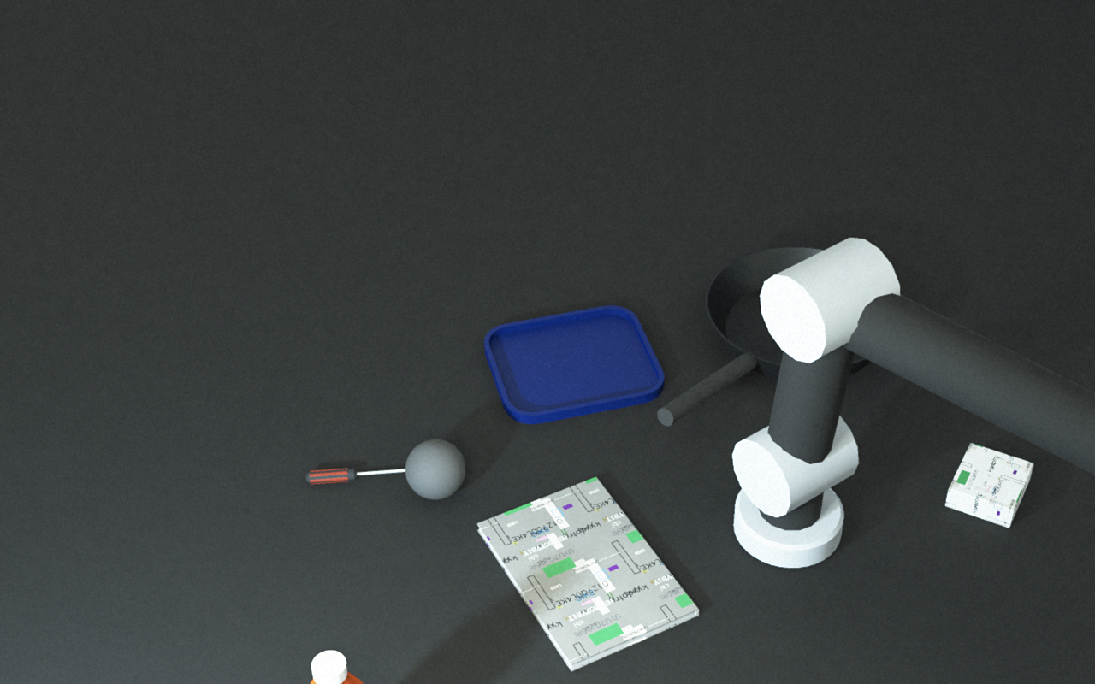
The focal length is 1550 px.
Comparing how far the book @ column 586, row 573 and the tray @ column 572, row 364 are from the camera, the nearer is the book.
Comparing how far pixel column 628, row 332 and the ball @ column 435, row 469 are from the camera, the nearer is the ball @ column 435, row 469.
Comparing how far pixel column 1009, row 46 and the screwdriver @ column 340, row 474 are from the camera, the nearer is the screwdriver @ column 340, row 474.
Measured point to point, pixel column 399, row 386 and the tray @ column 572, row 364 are 0.2 m apart.
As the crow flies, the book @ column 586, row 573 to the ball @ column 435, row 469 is 0.2 m.
